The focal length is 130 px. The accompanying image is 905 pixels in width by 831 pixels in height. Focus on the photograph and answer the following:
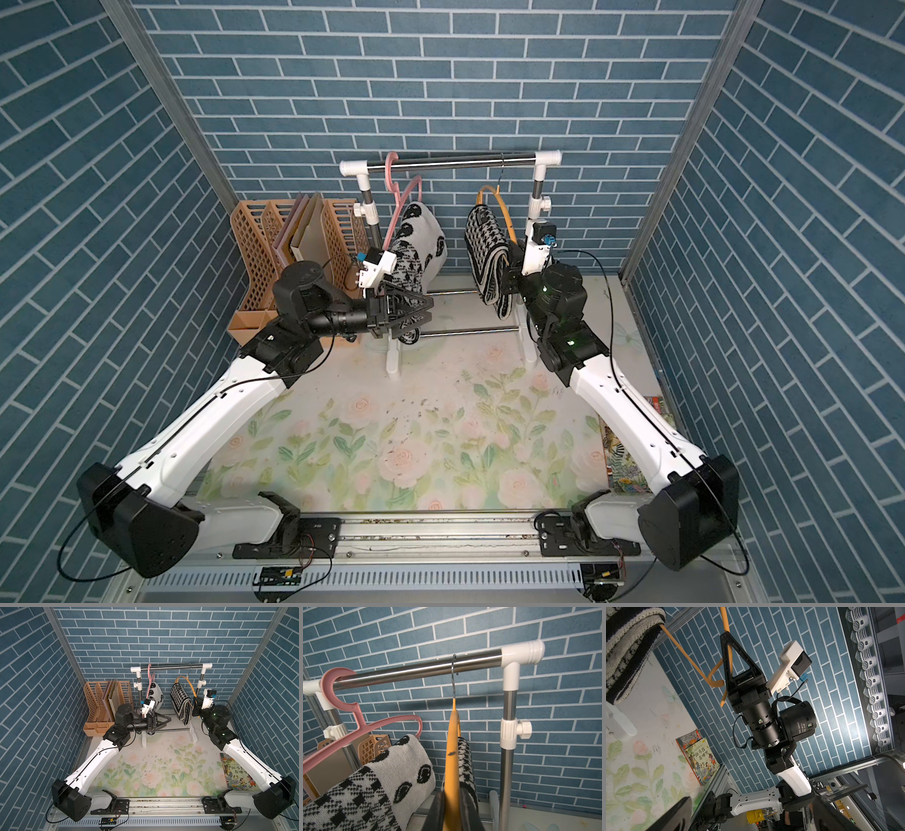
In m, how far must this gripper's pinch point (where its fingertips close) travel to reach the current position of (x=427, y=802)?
0.548

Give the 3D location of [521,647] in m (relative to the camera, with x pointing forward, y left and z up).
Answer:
(0.175, -0.092, 0.089)

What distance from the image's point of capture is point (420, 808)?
51.5 cm

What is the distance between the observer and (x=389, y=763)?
301 millimetres

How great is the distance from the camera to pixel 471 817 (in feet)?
0.211

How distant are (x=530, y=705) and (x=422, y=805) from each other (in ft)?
1.819

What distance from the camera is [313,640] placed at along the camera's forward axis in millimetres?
476

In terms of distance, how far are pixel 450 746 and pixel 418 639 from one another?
39.2 centimetres

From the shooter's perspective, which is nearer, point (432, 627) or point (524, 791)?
point (432, 627)

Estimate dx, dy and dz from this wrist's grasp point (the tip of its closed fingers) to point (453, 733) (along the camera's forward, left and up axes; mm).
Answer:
(44, -3, 38)

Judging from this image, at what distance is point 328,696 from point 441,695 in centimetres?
28.8

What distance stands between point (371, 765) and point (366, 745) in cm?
34.1

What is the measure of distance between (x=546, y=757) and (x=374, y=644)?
686mm

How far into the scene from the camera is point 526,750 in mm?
441

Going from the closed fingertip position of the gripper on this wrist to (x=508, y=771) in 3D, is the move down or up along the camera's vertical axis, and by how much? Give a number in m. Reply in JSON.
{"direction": "down", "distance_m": 0.042}

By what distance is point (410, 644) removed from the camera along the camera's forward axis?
406mm

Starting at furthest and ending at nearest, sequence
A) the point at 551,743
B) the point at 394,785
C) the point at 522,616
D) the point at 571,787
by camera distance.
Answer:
1. the point at 571,787
2. the point at 551,743
3. the point at 522,616
4. the point at 394,785

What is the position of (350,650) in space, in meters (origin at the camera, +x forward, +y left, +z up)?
(0.457, 0.374, 0.232)

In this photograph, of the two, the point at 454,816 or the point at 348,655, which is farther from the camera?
the point at 348,655

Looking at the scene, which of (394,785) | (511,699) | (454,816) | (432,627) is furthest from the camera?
(432,627)

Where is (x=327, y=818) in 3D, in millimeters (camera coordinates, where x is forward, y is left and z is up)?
(196, 207, -153)

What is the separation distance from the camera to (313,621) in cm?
45.0

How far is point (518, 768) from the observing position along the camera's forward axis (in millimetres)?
470

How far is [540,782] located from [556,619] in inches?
18.76

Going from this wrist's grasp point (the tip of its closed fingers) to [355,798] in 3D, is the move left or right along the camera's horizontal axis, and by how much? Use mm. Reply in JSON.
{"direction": "left", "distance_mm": 186}

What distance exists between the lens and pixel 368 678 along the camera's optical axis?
0.720 feet

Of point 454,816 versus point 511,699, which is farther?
point 511,699
